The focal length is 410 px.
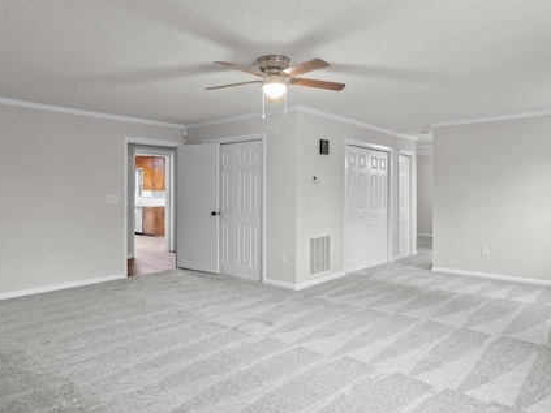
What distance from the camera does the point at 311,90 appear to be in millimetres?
4456

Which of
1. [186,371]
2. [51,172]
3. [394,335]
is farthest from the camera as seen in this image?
[51,172]

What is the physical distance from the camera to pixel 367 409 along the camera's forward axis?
2.26m

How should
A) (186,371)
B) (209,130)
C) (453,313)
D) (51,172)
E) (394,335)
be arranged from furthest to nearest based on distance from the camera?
(209,130) → (51,172) → (453,313) → (394,335) → (186,371)

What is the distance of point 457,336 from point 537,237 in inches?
114

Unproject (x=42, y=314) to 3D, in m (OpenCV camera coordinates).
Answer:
(-2.35, 1.10, 4.05)

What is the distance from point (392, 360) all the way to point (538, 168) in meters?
3.96

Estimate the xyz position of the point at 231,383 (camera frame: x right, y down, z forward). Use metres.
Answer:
(-0.29, 1.14, 2.57)

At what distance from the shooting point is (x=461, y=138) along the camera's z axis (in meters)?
6.10

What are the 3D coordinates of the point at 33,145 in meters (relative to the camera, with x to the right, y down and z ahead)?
(-2.95, -0.74, 4.99)

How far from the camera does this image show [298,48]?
3.12m

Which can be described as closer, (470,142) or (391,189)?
(470,142)

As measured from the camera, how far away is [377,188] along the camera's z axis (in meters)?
6.95

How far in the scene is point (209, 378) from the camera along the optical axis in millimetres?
2644

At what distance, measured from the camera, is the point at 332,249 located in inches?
230

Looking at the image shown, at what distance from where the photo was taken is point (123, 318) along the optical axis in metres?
3.94

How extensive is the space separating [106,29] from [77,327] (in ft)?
8.34

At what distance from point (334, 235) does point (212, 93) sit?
8.60 feet

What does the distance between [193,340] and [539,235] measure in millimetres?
4741

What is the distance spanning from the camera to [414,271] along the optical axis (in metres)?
6.31

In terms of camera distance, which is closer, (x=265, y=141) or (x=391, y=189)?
(x=265, y=141)

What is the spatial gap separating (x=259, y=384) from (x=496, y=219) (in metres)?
4.67

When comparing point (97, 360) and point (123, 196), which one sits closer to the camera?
point (97, 360)
